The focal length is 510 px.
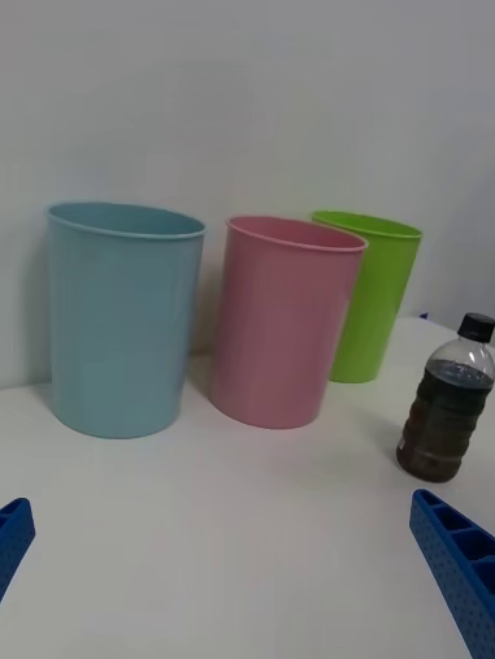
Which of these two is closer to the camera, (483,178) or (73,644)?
(73,644)

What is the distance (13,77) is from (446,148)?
0.701m

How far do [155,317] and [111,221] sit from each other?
0.492ft

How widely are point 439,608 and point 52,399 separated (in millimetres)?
409

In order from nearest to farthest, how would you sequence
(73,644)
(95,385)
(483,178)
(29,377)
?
(73,644) < (95,385) < (29,377) < (483,178)

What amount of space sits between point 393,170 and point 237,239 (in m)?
0.423

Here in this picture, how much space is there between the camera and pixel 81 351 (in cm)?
46.5

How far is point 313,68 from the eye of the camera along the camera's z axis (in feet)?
2.152

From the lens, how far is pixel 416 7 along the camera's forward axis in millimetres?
723

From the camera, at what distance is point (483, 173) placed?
98.5cm

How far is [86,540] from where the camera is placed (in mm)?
372

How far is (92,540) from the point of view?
373 mm

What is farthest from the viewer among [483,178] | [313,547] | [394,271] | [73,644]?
[483,178]

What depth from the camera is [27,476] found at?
1.400 feet

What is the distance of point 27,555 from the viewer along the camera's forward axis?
0.349 metres

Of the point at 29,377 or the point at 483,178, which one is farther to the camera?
the point at 483,178

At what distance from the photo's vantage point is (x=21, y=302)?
53.7cm

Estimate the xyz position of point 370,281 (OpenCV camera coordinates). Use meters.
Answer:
(0.156, -0.060, 0.659)

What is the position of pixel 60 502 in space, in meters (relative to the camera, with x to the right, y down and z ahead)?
(-0.154, 0.142, 0.404)

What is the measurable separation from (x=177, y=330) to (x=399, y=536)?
0.273 m

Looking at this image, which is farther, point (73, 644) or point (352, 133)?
point (352, 133)

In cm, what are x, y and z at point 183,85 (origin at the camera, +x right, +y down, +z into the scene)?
(-6.8, -25.9, 55.6)

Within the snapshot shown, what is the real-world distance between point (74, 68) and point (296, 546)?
0.472m
